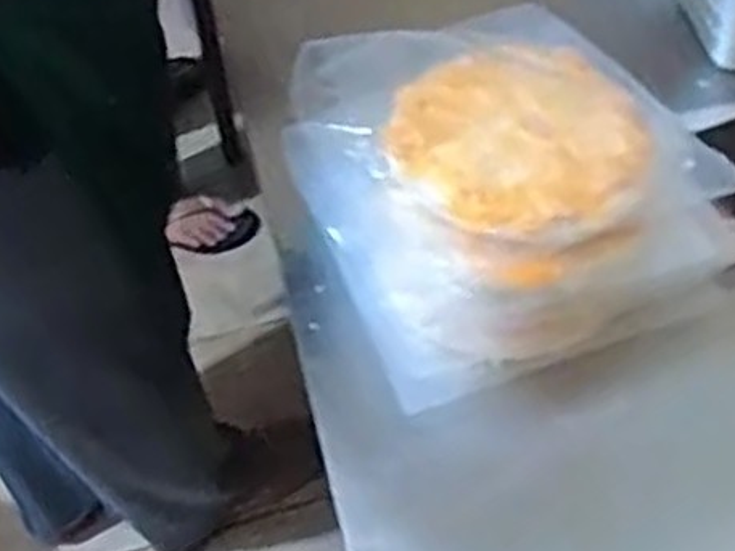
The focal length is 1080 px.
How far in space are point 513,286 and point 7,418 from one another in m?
0.726

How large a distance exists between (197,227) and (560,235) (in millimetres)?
1152

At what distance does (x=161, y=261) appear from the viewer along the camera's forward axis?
1.060 meters

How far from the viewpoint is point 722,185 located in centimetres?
59.2

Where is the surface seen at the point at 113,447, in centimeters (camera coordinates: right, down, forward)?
(-26.9, 18.3, 115.9)

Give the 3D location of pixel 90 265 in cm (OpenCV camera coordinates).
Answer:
(-26.1, -0.9, 103.4)

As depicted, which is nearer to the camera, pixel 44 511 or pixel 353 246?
pixel 353 246

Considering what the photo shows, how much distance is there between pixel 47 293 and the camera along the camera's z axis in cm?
103.4

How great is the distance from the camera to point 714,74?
0.774m

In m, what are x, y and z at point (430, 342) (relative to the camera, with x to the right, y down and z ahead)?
(0.035, 0.037, 0.593)

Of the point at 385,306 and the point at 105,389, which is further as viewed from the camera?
the point at 105,389

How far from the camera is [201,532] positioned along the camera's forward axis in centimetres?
136.3

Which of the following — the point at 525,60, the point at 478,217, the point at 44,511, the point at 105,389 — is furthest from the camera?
the point at 44,511

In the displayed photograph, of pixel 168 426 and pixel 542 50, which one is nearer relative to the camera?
pixel 542 50

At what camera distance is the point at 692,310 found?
2.058ft

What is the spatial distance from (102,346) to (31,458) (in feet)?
0.676

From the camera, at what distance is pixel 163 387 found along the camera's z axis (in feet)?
3.728

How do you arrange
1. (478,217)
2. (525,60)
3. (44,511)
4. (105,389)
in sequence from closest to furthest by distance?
(478,217)
(525,60)
(105,389)
(44,511)

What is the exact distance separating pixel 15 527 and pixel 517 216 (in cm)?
106.5

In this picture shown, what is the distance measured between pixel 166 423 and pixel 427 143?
666 mm

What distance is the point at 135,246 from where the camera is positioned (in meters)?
1.038

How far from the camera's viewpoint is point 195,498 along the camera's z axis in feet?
4.070

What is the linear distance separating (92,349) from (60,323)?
0.048m
